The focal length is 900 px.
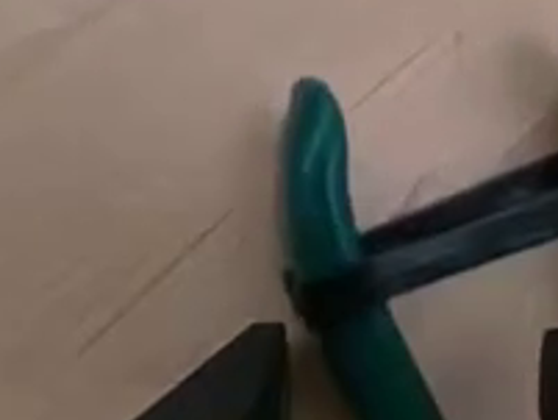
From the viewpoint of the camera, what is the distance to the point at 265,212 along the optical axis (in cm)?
10.8

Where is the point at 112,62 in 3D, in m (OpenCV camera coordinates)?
(-0.019, -0.017, 0.105)

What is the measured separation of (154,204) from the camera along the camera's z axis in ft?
0.346

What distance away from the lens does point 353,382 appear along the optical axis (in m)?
0.103

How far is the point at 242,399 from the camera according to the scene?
8.4cm

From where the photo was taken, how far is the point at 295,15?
0.360ft

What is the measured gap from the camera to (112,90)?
10.5cm

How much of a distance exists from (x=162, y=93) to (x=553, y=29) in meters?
0.052

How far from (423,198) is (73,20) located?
0.047 m

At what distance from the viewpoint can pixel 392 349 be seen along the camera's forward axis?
104 millimetres

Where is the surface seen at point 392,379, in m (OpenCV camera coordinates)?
(0.013, 0.019, 0.103)

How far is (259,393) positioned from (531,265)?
0.046 metres

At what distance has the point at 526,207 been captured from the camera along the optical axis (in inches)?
4.27

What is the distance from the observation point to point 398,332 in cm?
10.5

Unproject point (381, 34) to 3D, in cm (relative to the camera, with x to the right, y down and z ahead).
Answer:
(1.3, -2.2, 11.2)

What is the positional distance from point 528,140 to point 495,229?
0.016 meters

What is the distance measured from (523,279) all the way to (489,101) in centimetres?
2.3
